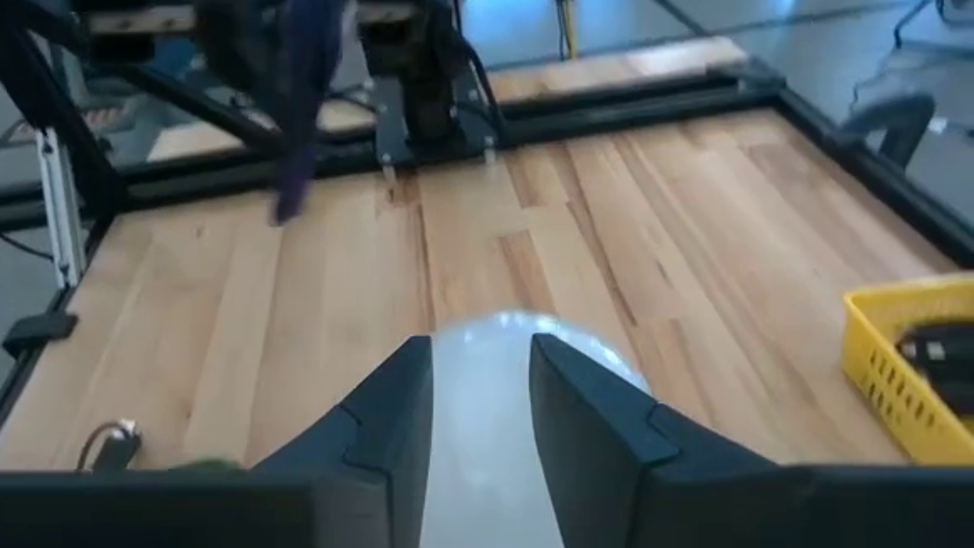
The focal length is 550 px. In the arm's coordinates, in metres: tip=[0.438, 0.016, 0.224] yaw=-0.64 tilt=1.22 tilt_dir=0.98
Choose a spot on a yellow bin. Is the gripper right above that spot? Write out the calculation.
Yellow bin: pixel (890, 310)
Where the gripper would land: (500, 500)
Error right in the image ≈ 0.245 m
Error up in the image ≈ 0.159 m
Image right, in the arm's axes = (cos(yaw), sin(yaw)) = (cos(-0.64), sin(-0.64)) = (0.802, -0.597)
Image up, in the arm's axes = (-sin(yaw), cos(yaw)) = (0.597, 0.802)
Move = error right × image right + error up × image up = 0.245 × (0.802, -0.597) + 0.159 × (0.597, 0.802) = (0.291, -0.019) m
New position = tip + move = (0.438, 0.016) + (0.291, -0.019) = (0.729, -0.003) m
Length of the move = √(0.291² + (-0.019)²) = 0.292 m
Lined up (within 0.02 m)? 0.292 ≥ 0.02, so no
